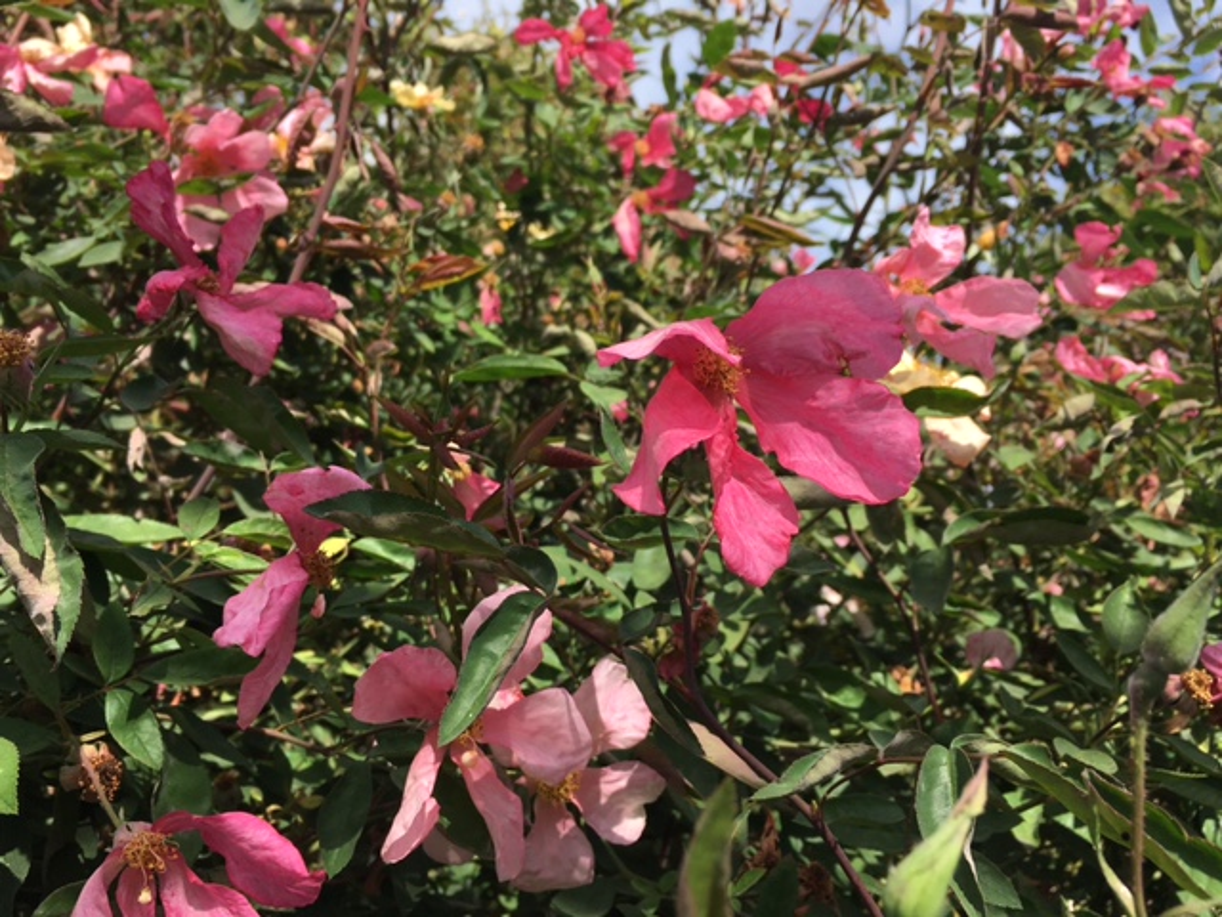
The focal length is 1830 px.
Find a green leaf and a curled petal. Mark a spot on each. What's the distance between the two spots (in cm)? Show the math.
Green leaf: pixel (407, 522), depth ≈ 38.5 cm
Curled petal: pixel (749, 511), depth ≈ 42.1 cm
Gap across the image ≈ 7.5 cm
Depth gap = 42.1 - 38.5 = 3.6 cm
Total distance = sqrt(gap across the image^2 + depth gap^2) = sqrt(7.5^2 + 3.6^2) = 8.3 cm
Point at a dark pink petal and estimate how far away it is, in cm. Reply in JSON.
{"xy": [821, 327], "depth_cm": 42.5}
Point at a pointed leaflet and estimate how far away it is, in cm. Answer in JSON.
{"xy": [489, 661], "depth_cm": 38.4}
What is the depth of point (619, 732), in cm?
44.3
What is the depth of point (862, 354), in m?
0.424
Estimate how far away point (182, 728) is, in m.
0.471
